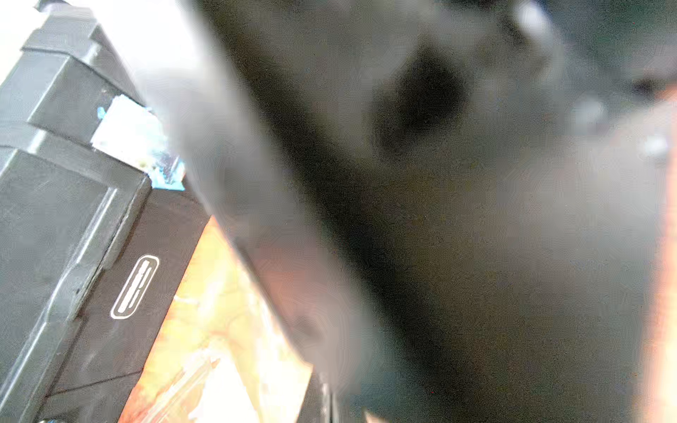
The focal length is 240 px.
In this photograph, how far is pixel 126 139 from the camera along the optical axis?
0.652 ft

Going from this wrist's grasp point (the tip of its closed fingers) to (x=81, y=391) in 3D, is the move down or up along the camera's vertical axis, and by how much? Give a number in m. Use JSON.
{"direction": "down", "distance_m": 0.095}

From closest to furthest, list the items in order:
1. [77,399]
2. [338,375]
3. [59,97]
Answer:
1. [338,375]
2. [59,97]
3. [77,399]

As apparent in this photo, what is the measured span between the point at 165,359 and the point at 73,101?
0.25 metres

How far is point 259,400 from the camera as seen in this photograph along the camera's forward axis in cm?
22.3

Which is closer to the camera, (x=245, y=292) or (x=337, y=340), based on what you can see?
(x=337, y=340)

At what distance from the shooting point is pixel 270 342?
234mm

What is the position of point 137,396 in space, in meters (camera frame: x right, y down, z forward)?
(-0.222, 0.191, 0.267)

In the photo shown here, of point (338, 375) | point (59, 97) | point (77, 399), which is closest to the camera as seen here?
point (338, 375)

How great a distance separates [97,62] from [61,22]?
0.130ft

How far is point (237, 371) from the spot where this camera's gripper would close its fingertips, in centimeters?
19.6

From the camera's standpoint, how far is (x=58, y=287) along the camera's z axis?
0.596ft

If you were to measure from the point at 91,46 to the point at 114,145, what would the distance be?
0.07 metres

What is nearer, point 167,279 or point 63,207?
point 63,207

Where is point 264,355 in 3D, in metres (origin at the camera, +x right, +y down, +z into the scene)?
(-0.068, 0.127, 0.233)

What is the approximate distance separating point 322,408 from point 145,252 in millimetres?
246

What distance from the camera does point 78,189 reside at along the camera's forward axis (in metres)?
0.18

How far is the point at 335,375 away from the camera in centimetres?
7.7

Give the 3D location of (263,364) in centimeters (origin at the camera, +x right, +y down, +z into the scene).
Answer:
(-6.8, 13.5, 23.1)

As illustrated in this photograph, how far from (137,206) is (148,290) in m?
0.09

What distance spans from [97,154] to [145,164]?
33 mm

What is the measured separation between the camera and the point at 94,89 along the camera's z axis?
0.18 meters

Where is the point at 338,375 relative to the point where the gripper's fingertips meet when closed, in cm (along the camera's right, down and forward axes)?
(0.1, -0.2, -1.7)

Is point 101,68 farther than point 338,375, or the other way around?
point 101,68

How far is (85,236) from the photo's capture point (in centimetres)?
19.0

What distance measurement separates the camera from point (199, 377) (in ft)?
0.82
